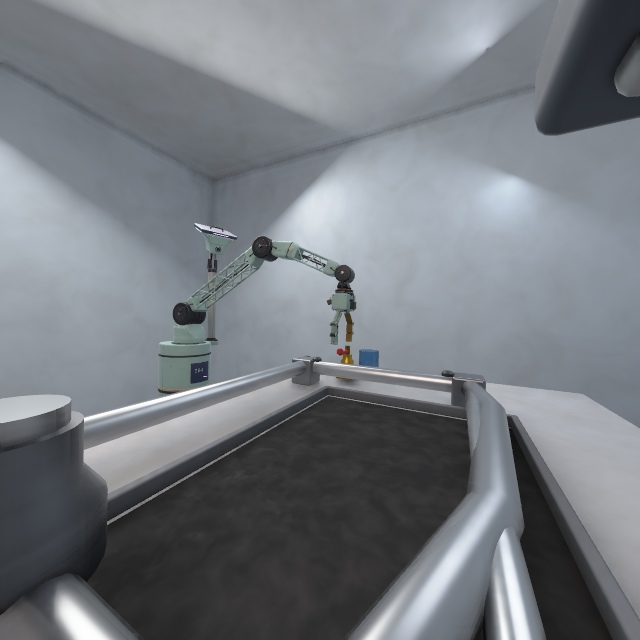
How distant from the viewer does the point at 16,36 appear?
1.77 metres

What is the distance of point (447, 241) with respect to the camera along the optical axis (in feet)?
7.61

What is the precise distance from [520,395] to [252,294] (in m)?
2.80

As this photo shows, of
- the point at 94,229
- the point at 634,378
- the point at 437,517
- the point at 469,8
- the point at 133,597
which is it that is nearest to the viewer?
the point at 133,597

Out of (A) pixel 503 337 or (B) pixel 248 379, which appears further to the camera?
(A) pixel 503 337

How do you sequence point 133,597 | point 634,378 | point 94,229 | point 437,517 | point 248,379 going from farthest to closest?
point 94,229 > point 634,378 > point 248,379 > point 437,517 > point 133,597

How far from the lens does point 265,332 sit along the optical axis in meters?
3.23

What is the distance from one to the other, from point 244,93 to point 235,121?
1.194ft

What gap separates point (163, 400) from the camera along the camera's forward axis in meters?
0.68

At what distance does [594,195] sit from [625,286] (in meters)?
0.67

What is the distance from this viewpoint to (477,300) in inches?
87.26

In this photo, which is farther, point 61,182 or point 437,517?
point 61,182

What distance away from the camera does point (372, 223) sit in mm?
2622

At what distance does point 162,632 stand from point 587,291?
105.34 inches

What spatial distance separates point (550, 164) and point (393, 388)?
2.14 m

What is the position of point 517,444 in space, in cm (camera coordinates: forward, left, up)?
(70.2, -51.5, -32.5)

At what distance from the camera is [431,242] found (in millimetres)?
2377

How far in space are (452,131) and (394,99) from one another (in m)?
0.57

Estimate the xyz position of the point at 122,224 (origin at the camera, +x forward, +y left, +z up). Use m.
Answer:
(2.687, 1.972, 0.953)

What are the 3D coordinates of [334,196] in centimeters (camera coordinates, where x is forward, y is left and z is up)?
(280.7, -15.1, 128.8)

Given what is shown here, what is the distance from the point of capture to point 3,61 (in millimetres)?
1951

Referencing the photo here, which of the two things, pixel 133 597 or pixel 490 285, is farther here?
pixel 490 285

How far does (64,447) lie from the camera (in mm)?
245
